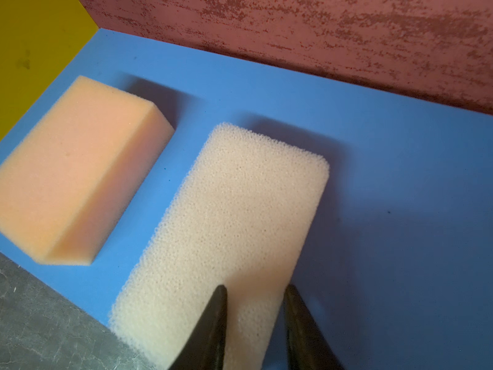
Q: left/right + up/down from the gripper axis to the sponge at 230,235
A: Left 0.4in, up 0.8in
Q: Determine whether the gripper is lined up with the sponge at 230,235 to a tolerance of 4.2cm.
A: Yep
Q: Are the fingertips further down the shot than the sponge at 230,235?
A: Yep
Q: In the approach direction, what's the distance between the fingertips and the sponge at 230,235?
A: 0.6in
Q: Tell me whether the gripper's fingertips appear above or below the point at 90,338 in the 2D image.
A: Above
